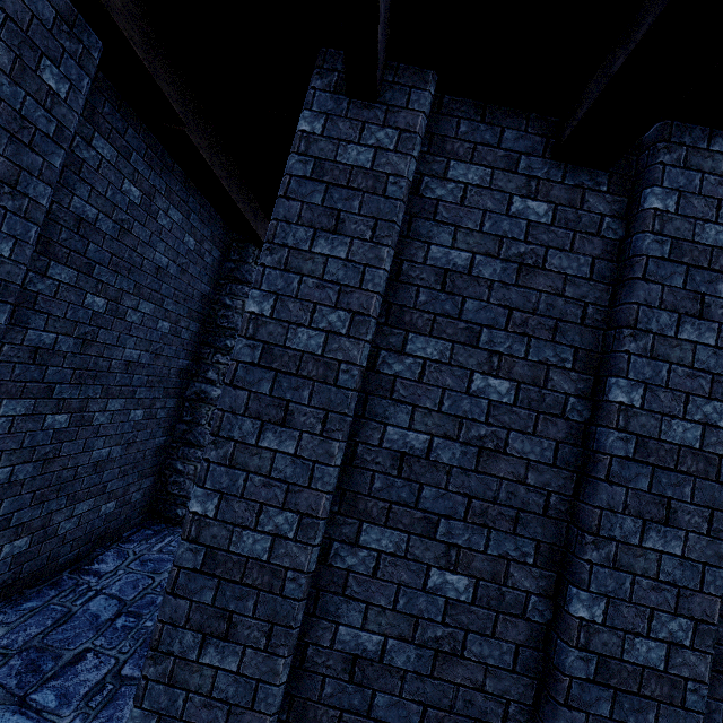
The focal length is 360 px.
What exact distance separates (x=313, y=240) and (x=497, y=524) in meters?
2.57

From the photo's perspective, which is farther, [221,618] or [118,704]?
[118,704]

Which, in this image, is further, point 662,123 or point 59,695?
point 59,695

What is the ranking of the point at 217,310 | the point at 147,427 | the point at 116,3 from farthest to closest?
the point at 217,310 → the point at 147,427 → the point at 116,3

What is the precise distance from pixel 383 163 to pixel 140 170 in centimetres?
370

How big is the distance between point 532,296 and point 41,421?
5.35 m

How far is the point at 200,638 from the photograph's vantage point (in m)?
2.49

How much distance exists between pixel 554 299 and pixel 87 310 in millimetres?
5113

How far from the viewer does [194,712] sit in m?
2.45

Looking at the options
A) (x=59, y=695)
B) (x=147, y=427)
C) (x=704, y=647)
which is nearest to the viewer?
(x=704, y=647)

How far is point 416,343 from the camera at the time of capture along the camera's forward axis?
2869 millimetres

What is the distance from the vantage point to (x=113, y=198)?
4.39 metres

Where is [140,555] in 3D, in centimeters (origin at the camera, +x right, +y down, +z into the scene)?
(-357, 313, 584)

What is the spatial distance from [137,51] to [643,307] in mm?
4477

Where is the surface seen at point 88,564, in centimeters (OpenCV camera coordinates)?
(-399, 297, 529)

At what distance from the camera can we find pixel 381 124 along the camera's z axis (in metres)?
2.85

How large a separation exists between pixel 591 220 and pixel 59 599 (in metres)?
7.13

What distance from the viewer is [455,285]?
2.91 metres

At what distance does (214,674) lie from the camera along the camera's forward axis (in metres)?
2.47

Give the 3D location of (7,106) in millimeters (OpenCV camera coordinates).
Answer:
(-2769, -1992, 2826)

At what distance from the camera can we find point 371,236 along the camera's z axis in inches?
108

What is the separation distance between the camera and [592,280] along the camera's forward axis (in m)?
2.89
